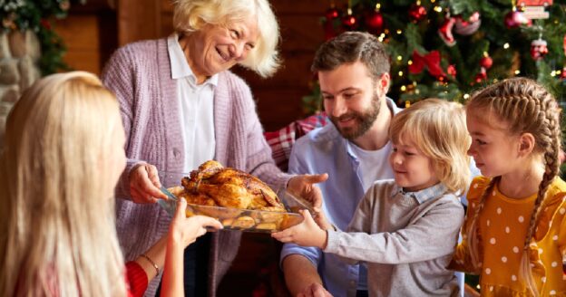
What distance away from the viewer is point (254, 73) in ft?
13.3

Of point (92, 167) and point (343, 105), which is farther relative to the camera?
point (343, 105)

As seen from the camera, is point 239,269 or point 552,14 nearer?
point 552,14

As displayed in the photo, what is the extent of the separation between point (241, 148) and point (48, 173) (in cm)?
113

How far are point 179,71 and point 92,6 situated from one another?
216 centimetres

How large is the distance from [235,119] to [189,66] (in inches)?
9.4

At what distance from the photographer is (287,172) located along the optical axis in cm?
243

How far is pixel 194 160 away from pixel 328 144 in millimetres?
449

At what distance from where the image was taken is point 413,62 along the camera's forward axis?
284cm

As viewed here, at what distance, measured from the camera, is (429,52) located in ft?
9.37

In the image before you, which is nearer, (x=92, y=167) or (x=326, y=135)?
(x=92, y=167)

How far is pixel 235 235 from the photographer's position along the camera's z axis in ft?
7.88

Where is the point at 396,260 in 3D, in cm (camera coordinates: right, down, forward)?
(28, 28, 172)

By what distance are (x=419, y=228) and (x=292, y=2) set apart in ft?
8.32

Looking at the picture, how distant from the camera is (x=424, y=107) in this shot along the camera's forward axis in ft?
5.95

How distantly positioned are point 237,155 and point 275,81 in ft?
6.13

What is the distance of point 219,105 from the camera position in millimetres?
2250

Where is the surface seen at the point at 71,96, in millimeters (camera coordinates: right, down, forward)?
(-363, -89, 1190)

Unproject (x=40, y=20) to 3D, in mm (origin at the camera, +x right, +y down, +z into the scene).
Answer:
(-1377, -728, 3945)

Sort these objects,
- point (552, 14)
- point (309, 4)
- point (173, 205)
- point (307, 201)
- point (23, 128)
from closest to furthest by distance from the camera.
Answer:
point (23, 128) < point (173, 205) < point (307, 201) < point (552, 14) < point (309, 4)

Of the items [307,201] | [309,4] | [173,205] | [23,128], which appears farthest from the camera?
[309,4]

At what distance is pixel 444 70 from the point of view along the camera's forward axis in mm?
2816

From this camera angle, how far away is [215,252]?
2334 millimetres
